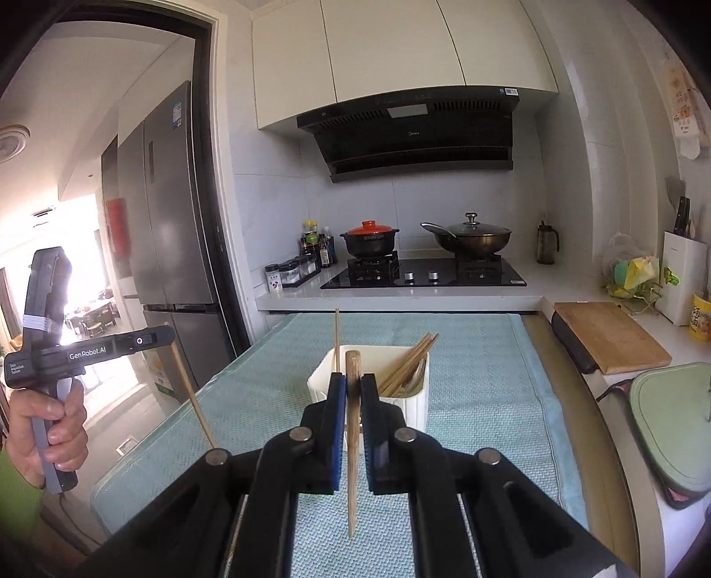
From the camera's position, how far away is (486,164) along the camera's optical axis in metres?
0.997

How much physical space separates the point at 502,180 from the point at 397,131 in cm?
55.4

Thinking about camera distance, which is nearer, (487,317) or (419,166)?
(487,317)

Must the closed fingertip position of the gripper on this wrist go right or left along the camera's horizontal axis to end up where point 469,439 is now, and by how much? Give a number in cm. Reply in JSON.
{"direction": "right", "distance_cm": 18.6}

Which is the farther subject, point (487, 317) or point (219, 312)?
point (219, 312)

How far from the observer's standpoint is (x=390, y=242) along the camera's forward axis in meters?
1.099

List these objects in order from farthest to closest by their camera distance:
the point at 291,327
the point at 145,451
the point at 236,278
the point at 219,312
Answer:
1. the point at 219,312
2. the point at 236,278
3. the point at 291,327
4. the point at 145,451

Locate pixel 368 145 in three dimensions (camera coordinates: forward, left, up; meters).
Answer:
(1.070, -0.076, 0.730)

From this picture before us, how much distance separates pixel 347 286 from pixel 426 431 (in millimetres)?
688

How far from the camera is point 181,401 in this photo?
162.7cm

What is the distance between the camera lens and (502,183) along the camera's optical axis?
1071 millimetres

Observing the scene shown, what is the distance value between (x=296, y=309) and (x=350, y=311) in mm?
218

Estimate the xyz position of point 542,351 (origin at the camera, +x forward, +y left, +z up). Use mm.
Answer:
(534, -461, -106)

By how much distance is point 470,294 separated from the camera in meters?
0.786

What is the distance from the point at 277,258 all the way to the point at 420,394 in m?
1.017

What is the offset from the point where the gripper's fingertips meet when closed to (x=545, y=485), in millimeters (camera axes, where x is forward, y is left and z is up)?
(112, -264, -207)

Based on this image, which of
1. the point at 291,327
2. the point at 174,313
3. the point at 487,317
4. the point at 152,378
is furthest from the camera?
the point at 152,378

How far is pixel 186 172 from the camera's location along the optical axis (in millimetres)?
875

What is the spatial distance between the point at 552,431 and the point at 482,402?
14.8 cm

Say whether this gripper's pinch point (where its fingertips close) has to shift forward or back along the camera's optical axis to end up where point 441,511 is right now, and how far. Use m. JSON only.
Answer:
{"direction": "back", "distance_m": 0.082}

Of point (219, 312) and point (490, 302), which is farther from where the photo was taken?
point (219, 312)

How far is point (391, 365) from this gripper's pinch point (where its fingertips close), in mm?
323

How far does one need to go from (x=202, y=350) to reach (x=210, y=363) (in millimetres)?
75

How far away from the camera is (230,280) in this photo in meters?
0.968

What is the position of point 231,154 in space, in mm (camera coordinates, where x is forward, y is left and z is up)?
(854, 457, 584)

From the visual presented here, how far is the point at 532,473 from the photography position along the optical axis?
0.269 metres

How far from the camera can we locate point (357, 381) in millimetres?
125
